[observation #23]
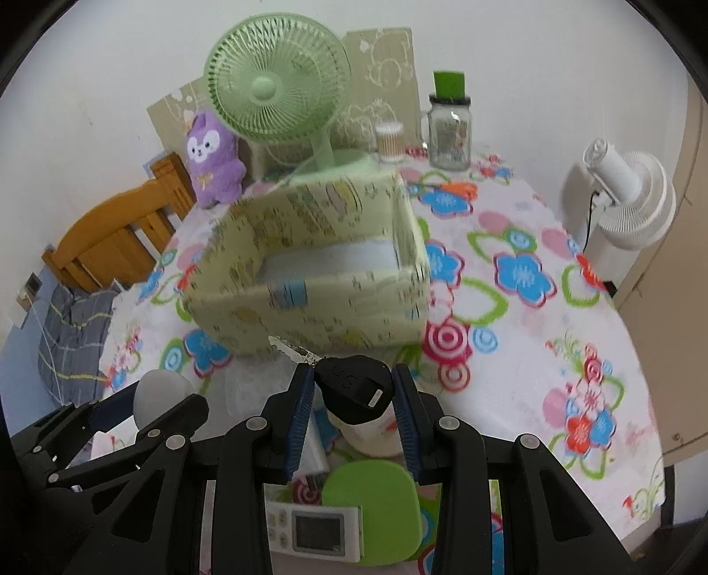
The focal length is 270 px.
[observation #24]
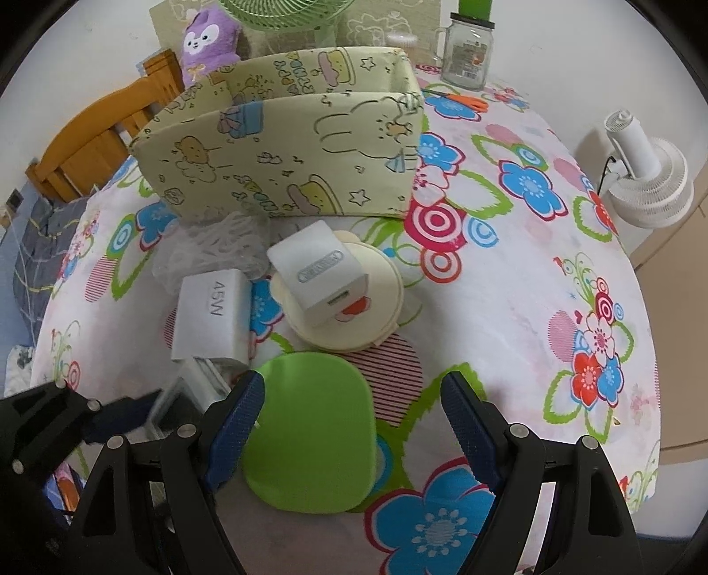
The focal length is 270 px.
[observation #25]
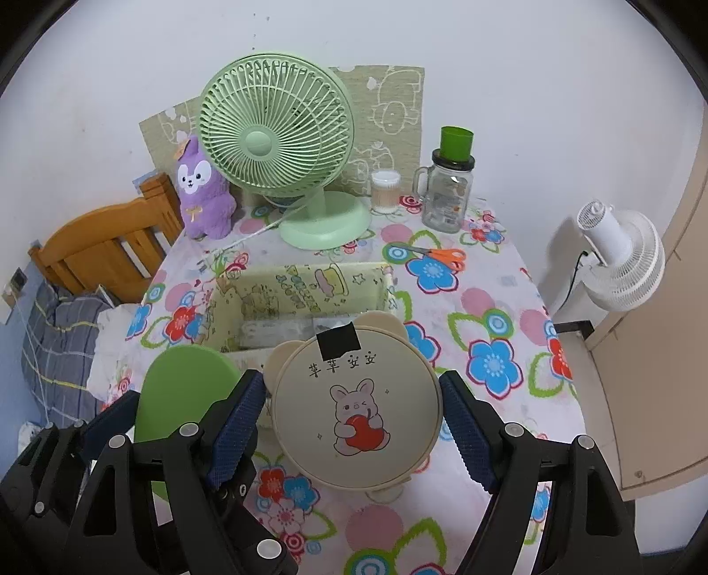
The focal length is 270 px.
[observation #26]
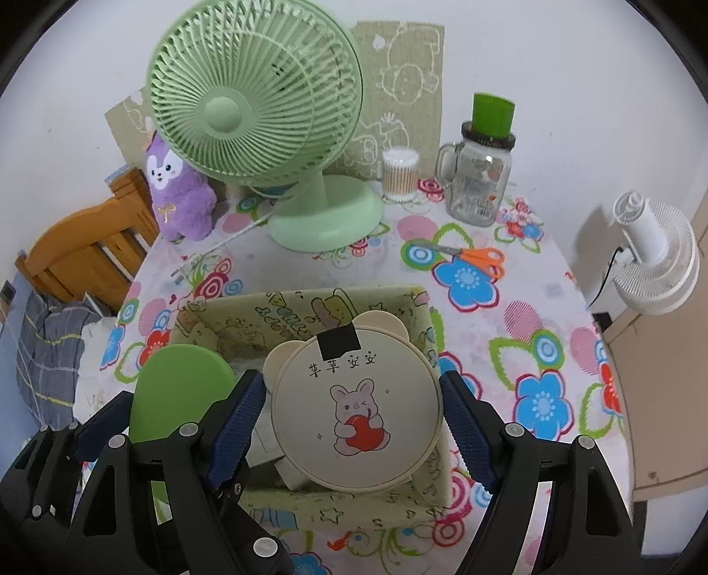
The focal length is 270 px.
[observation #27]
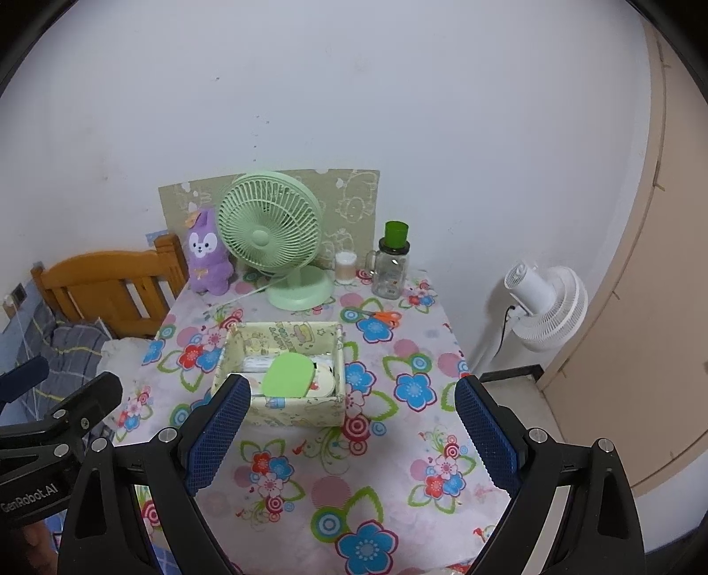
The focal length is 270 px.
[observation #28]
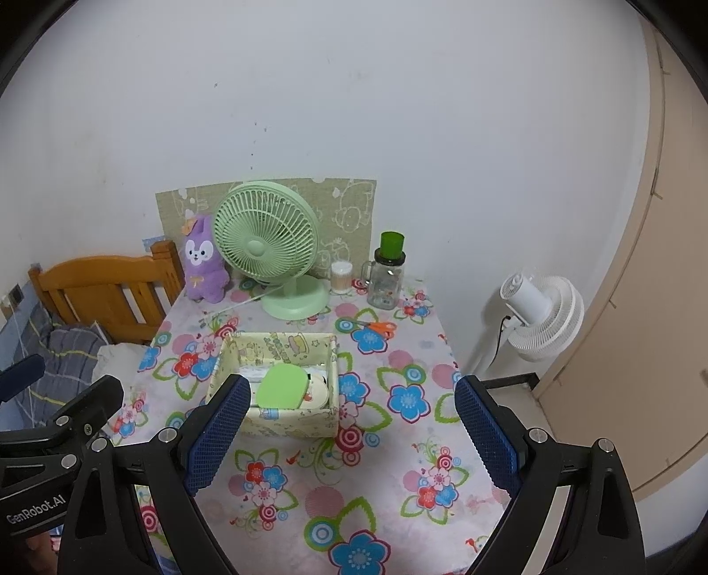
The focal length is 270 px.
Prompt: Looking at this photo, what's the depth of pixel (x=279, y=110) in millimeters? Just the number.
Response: 483

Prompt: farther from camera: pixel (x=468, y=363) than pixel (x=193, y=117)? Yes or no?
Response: yes

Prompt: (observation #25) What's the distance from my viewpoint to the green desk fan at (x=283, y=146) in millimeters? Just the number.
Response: 273

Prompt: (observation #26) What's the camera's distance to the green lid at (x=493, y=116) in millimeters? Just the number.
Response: 228

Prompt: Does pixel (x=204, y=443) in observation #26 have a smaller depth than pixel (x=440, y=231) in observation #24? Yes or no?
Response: yes

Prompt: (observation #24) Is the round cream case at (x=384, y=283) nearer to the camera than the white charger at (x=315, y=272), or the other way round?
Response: white charger

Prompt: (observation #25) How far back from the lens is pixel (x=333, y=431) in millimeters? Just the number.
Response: 104

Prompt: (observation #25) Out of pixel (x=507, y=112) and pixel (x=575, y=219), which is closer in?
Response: pixel (x=507, y=112)

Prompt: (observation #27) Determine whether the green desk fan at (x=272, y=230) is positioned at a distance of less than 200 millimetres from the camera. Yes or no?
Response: no

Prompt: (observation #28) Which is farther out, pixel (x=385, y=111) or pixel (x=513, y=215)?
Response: pixel (x=513, y=215)

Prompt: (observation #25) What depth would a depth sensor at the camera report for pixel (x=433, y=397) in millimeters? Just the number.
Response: 107

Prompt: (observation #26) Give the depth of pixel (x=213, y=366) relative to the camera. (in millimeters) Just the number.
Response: 123

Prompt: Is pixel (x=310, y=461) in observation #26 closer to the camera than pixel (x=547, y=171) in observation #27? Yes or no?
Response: yes

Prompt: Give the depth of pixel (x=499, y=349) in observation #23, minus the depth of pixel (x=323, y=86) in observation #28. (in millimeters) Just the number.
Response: -231

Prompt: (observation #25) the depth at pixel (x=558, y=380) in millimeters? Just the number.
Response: 277

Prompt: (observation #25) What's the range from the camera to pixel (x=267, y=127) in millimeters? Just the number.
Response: 249

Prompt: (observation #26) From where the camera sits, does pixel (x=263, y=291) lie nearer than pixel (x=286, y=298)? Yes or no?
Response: no

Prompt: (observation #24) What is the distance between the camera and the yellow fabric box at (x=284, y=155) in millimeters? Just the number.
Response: 139

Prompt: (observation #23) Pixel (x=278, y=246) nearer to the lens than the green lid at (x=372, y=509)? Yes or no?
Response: no

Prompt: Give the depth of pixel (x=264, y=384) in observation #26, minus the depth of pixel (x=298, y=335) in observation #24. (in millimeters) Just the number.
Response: -39

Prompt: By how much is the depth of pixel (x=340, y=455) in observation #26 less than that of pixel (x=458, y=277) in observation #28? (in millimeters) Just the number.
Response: 716

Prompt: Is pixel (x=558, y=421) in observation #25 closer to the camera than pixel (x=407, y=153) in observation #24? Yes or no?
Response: no

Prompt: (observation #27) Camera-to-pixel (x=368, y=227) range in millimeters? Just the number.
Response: 705

